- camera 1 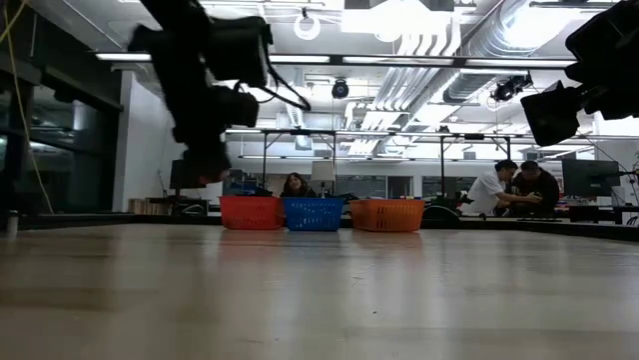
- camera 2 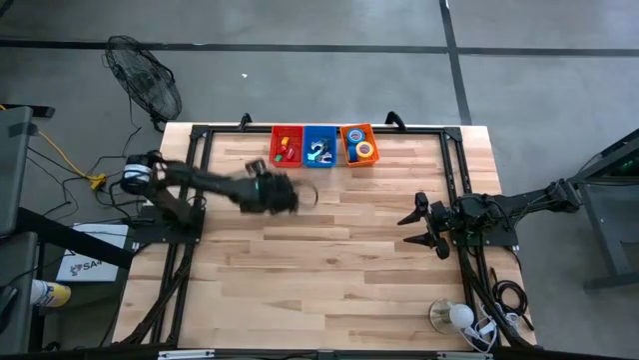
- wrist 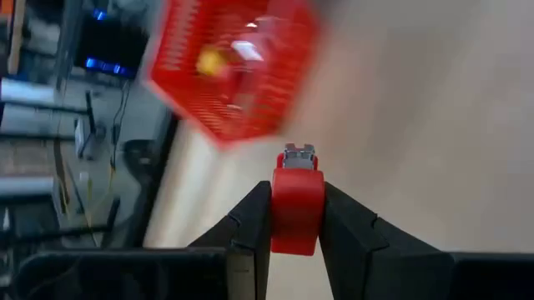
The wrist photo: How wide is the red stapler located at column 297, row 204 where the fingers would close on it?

1.7 centimeters

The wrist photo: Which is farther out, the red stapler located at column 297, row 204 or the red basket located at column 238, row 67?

the red basket

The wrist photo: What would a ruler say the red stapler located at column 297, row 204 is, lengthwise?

4.0 centimeters

